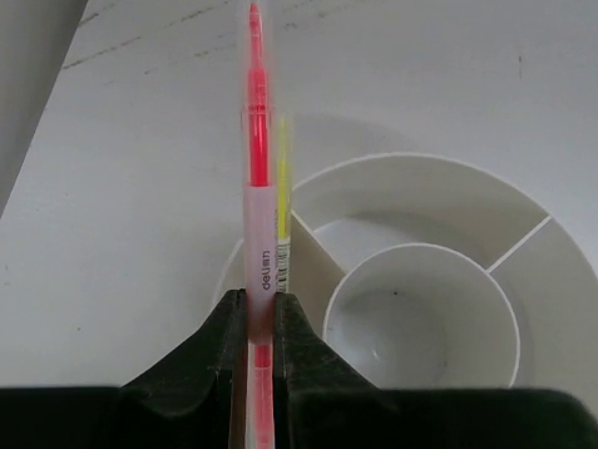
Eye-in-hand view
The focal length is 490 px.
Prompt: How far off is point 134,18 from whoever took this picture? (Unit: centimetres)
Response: approximately 34.1cm

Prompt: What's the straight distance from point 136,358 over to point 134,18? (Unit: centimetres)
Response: approximately 22.9cm

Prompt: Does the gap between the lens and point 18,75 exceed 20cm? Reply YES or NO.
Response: YES

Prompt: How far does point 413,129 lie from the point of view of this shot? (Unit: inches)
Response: approximately 11.9in

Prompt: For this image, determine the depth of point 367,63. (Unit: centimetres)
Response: approximately 31.8cm

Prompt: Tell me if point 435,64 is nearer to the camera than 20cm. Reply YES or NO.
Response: NO

